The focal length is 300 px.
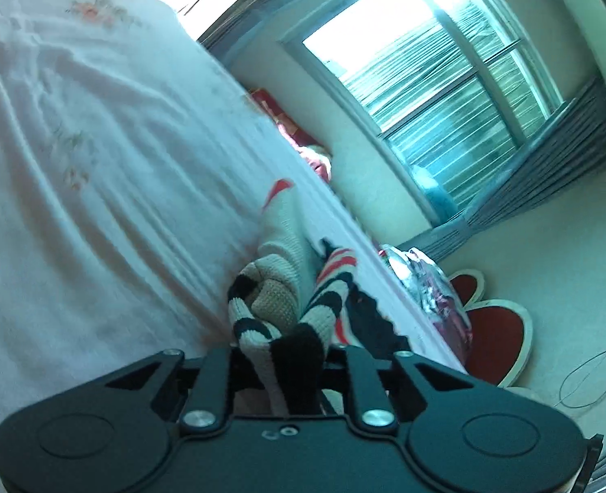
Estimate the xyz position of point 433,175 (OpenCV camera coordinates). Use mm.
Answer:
(922, -503, 1966)

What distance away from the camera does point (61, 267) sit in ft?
0.361

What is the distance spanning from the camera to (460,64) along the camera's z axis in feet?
5.088

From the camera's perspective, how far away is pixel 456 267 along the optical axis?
6.880 feet

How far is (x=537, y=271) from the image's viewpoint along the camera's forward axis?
159.9 centimetres

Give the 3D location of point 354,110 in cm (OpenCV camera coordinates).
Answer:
(32.7, -85.6, 175.8)

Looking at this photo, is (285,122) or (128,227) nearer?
(128,227)

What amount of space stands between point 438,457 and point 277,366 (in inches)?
2.54

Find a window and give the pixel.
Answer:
(439,72)

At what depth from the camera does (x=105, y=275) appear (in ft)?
0.428

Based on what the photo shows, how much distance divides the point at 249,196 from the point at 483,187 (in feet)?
6.757

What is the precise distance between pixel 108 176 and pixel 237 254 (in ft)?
0.380

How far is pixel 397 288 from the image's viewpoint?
584mm

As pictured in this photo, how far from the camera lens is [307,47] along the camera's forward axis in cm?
160.3

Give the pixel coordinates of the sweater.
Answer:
[288, 309]

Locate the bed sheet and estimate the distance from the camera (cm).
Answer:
[93,187], 14.9 cm

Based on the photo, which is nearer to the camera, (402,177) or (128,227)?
(128,227)

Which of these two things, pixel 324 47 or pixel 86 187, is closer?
pixel 86 187

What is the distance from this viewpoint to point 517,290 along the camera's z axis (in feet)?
5.403

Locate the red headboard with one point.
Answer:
(495, 342)

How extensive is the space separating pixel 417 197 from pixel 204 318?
202.5cm
